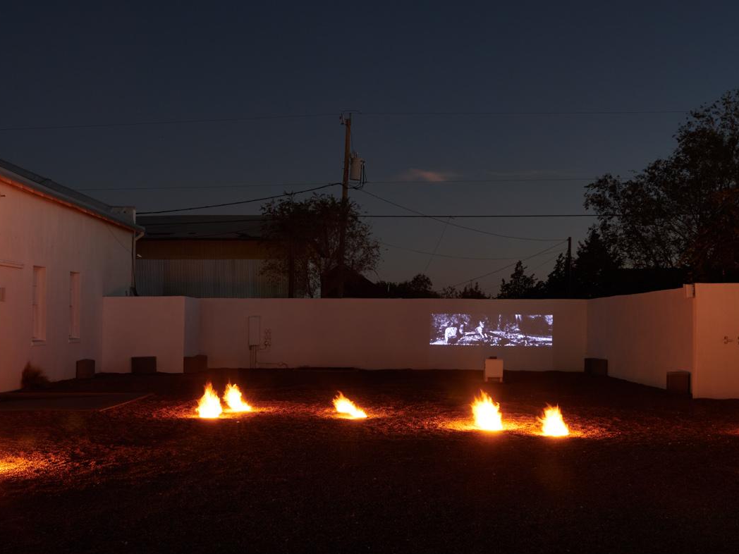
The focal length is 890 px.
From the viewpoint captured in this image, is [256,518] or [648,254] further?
[648,254]

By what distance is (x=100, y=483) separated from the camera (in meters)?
7.78

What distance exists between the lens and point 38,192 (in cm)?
1727

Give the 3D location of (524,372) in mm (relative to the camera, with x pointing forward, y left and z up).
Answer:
(24110, -4224, -2603)

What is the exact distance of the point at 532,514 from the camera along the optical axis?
6.57 m

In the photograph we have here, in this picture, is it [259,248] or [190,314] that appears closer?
[190,314]

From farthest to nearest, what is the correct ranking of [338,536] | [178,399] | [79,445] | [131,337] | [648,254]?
1. [648,254]
2. [131,337]
3. [178,399]
4. [79,445]
5. [338,536]

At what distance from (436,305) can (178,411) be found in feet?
39.7

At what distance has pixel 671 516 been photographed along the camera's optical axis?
6.54 m

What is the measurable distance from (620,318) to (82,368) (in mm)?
12729

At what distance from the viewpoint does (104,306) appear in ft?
71.3

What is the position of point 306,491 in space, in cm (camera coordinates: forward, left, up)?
(743, 53, -181)

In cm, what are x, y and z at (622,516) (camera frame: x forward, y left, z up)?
(653, -187, -177)

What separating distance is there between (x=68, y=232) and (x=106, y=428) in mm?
8852

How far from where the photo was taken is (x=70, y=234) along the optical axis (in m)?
19.5

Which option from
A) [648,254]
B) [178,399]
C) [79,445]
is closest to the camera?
[79,445]

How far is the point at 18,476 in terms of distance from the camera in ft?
26.5

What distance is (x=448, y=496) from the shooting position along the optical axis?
723cm

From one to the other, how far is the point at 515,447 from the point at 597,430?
87.1 inches

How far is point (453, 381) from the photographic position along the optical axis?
20.3 m

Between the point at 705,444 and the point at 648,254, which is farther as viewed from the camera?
the point at 648,254

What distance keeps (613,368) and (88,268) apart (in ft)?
42.6

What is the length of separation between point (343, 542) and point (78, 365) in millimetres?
15243
